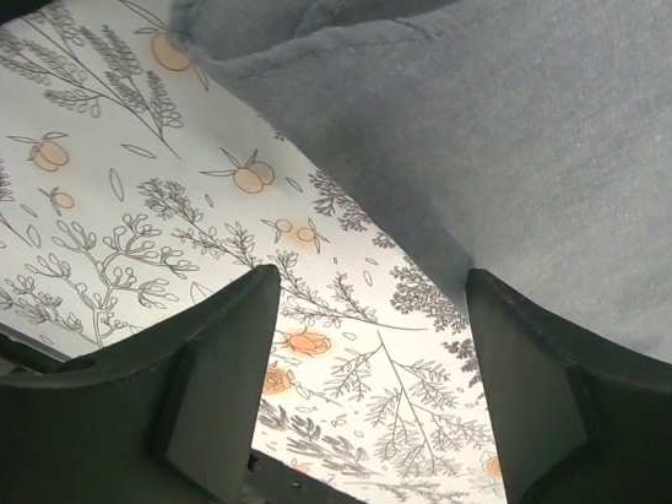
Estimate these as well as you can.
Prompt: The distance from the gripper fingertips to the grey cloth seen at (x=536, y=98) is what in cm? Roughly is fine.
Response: Around 7 cm, I'd say.

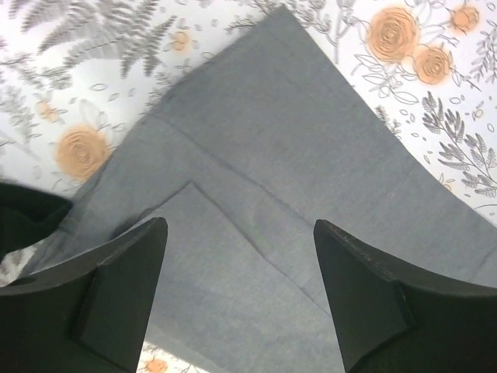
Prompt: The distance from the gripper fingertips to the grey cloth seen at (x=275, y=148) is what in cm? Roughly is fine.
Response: Around 12 cm, I'd say.

